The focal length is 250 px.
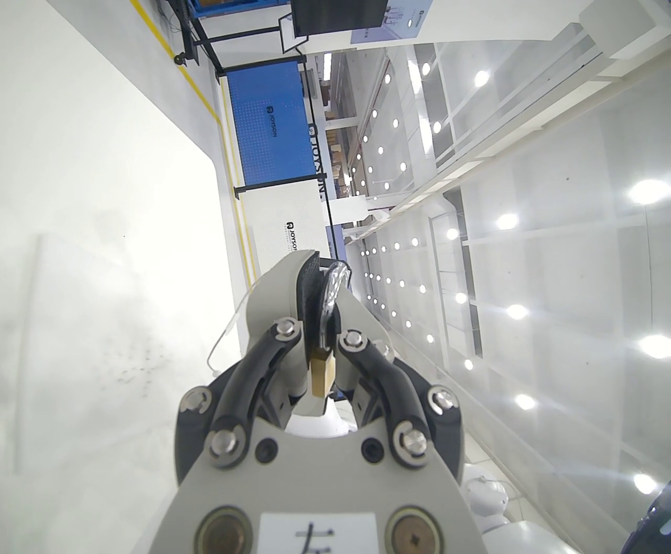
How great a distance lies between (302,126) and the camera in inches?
114.50

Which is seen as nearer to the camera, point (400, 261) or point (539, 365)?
point (539, 365)

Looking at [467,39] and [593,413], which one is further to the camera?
[593,413]

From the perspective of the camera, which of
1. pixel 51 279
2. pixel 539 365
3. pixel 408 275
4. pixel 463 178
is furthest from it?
pixel 408 275

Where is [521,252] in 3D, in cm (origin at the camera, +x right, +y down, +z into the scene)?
(308.8, -39.0, 386.1)

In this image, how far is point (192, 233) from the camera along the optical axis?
495 mm

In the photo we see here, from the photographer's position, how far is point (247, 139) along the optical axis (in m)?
2.88

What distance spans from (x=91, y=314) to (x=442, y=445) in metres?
0.33

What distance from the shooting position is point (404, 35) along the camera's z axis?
2.67 meters

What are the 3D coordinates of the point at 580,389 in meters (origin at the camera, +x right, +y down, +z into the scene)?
(3.619, 1.610, 3.308)

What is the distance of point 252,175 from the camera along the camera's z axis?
292.8 cm

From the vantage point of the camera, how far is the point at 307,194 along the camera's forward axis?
2966 millimetres

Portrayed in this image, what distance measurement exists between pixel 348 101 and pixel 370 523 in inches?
297.42

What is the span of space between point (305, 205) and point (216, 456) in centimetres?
305.0

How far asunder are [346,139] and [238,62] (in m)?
4.26

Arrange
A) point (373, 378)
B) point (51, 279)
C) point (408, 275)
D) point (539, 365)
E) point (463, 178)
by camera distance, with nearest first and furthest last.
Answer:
1. point (373, 378)
2. point (51, 279)
3. point (539, 365)
4. point (463, 178)
5. point (408, 275)

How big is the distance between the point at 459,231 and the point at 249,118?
4276 mm

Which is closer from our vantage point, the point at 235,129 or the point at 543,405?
the point at 235,129

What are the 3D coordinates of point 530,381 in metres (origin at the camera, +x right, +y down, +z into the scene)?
(3.398, 1.745, 3.997)

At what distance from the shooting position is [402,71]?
470.8 centimetres

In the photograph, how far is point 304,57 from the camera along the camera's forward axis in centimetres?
278.4

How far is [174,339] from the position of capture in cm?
39.1

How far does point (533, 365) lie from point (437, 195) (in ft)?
11.82
